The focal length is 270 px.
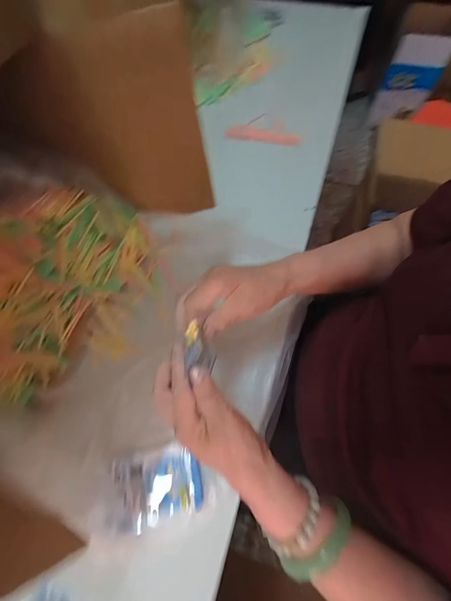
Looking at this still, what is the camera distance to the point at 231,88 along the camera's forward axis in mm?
656

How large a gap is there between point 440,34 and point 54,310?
1955 mm

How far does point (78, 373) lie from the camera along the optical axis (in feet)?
1.16

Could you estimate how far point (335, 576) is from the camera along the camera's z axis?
0.717 ft

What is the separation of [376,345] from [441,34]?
181.7 centimetres

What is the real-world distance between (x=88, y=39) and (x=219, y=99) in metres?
0.46

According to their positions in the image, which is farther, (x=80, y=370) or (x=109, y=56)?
(x=80, y=370)

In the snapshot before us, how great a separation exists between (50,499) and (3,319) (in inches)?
8.75

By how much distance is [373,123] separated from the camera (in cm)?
137.2

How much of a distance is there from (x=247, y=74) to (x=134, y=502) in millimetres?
908

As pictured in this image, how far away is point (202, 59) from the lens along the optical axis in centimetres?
70.7

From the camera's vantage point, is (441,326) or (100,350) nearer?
(441,326)

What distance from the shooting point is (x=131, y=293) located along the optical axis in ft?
1.36

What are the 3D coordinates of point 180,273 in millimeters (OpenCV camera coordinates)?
(-76, -46, 457)

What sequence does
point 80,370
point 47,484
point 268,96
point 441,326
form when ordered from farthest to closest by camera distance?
point 268,96
point 80,370
point 47,484
point 441,326

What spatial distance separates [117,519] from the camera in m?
0.28

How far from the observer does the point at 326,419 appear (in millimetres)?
302

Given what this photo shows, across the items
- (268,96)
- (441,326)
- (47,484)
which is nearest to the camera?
(441,326)

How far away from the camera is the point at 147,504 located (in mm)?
299

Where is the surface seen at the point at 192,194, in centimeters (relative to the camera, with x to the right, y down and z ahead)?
(-6.4, -20.6, 51.8)

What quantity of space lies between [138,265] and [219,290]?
21.3 cm

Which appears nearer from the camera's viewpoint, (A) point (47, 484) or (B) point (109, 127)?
(A) point (47, 484)

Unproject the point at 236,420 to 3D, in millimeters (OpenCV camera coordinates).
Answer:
(10, 108, 242)
